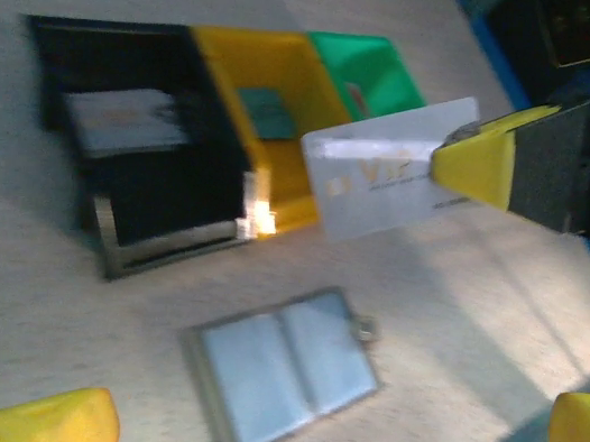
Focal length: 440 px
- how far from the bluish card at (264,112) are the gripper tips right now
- 16.1 inches.
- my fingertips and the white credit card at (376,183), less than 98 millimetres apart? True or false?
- False.
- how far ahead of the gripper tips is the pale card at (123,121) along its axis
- 12.2 inches.
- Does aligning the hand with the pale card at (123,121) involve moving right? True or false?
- False.
